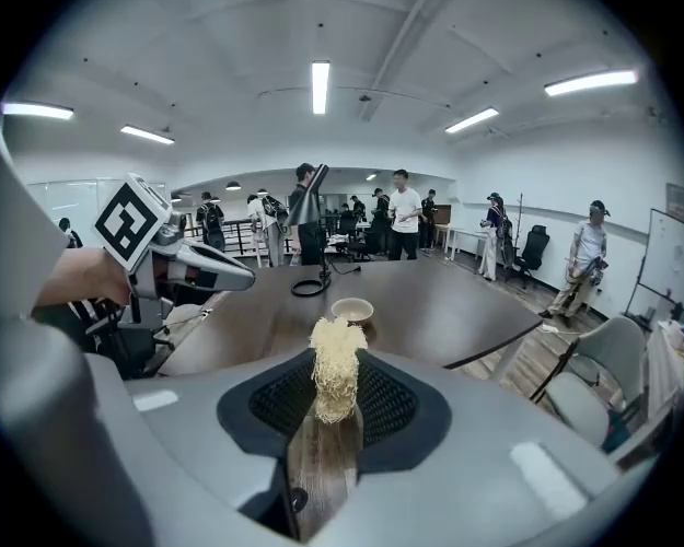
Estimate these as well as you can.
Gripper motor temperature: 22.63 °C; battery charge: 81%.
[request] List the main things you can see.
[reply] A gripper holding a pale yellow stringy bundle, a second gripper with a square marker, a table, a bowl, a lamp, chairs and several people.
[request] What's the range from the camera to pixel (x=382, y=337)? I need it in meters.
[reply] roughly 0.41 m
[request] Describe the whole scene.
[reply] A gripper holds something pale and stringy in front of a dark brown table in a large white room with ceiling lights. Another hand-held device with a black and white marker is on the left. Several people are standing in the background, and there are chairs around the room.
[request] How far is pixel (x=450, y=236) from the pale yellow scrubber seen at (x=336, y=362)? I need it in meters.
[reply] roughly 5.23 m
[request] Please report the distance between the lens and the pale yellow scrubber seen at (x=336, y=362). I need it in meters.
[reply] roughly 0.10 m
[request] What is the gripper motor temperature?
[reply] 22.63 °C
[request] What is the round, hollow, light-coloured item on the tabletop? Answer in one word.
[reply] Bowl
